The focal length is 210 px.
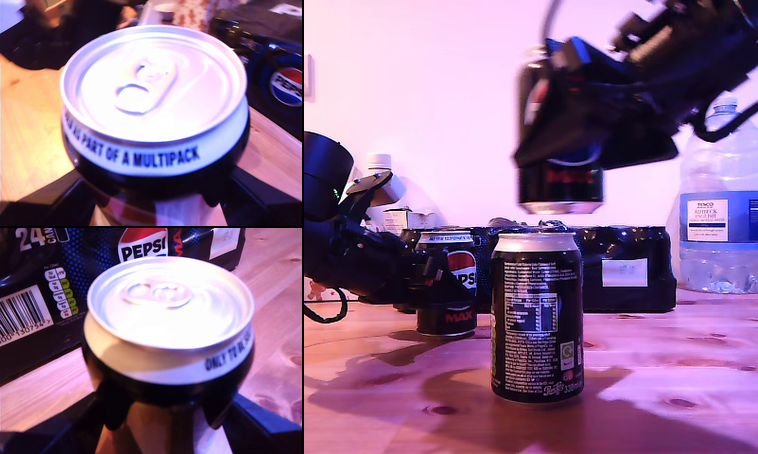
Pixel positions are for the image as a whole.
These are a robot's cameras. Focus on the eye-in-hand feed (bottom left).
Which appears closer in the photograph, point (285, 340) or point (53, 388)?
point (53, 388)

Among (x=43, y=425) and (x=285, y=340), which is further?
(x=285, y=340)

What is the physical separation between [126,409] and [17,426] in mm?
122

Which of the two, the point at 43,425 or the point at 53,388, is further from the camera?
the point at 53,388

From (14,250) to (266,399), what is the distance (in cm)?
20.9

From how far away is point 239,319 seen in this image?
2.50 inches

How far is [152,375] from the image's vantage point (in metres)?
0.058

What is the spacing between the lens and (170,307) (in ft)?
0.215

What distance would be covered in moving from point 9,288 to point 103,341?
0.387 feet

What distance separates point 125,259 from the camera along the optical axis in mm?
190

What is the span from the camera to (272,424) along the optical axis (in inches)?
3.24

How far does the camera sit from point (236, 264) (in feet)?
1.075

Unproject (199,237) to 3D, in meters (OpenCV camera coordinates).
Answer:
(0.051, -0.119, 0.241)

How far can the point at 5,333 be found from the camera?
15.2 cm

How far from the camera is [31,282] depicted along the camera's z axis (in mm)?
148

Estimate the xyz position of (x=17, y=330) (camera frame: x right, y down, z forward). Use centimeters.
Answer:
(-10.0, -1.0, 15.7)
